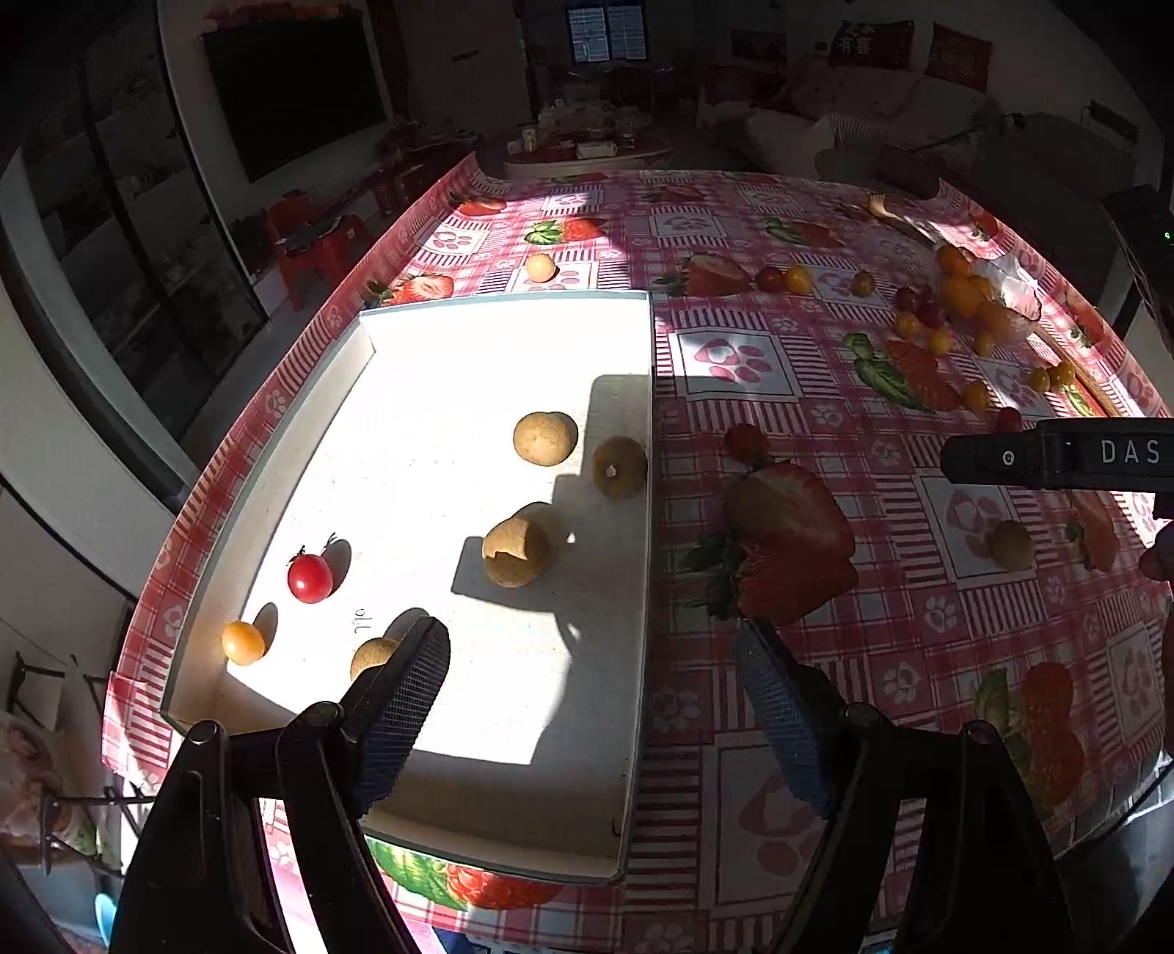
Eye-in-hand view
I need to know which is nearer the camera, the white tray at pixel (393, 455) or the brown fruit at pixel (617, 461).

brown fruit

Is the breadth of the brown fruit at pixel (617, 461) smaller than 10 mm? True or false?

false

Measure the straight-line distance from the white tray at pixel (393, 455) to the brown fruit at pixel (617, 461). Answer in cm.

12.8

